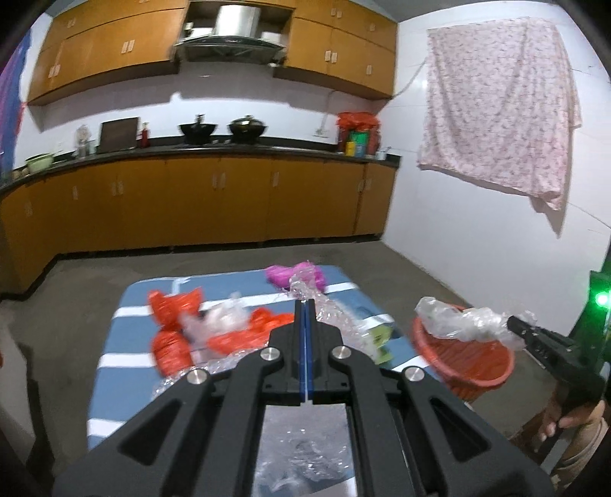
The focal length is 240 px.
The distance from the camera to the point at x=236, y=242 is 69 in.
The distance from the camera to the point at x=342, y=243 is 83 in.
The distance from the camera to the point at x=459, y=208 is 56 in.
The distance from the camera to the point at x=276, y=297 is 20 in.
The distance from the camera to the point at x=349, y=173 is 72 in.
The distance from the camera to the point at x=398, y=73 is 67 in.
